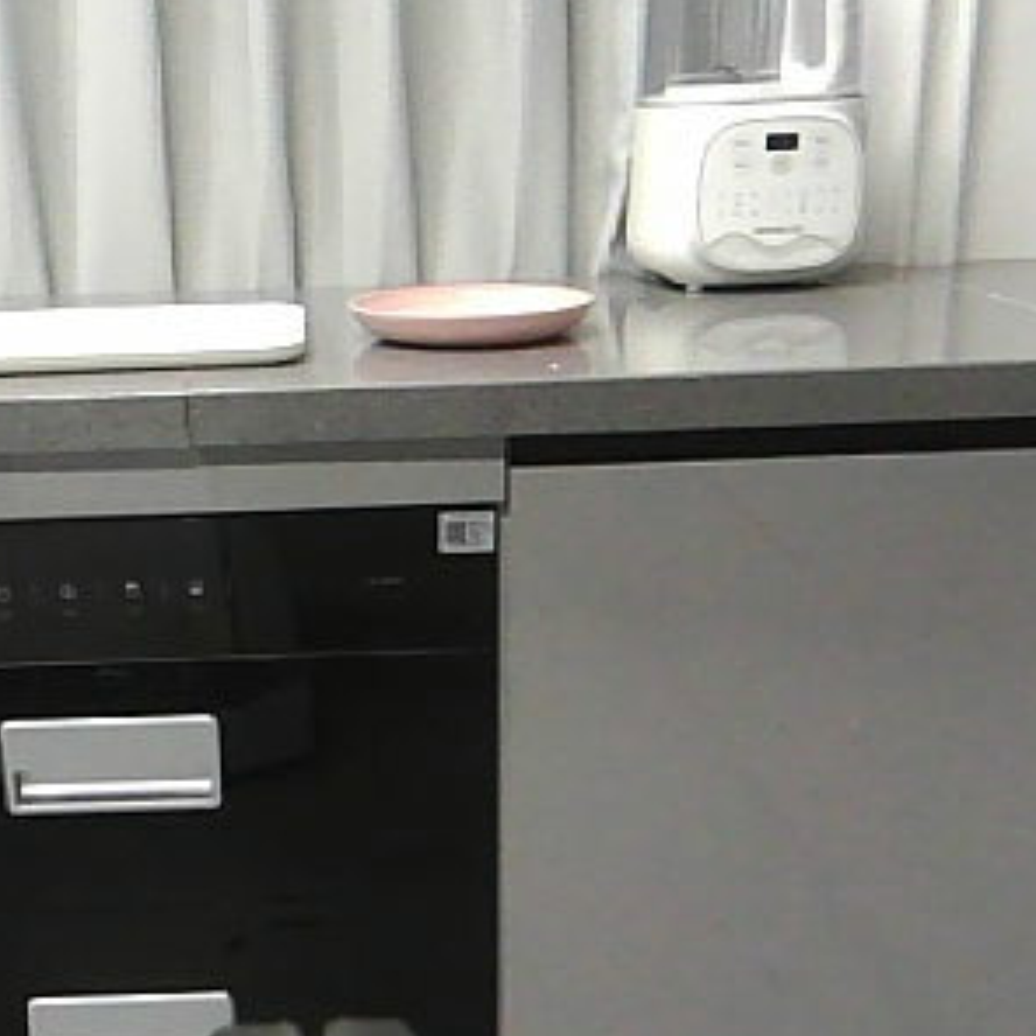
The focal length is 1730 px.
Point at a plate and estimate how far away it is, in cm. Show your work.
Pixel: (428, 316)
Endpoints: (355, 315), (582, 315)
Size in pixels = 582 − 355 = 227 px
Physical size ≈ 17.7 cm
Depth = focal length × physical size ÷ size in pixels = 1730 × 17.7 ÷ 227 = 134.9 cm
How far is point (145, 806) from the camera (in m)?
1.322
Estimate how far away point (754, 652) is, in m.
1.275
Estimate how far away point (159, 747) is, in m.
1.305
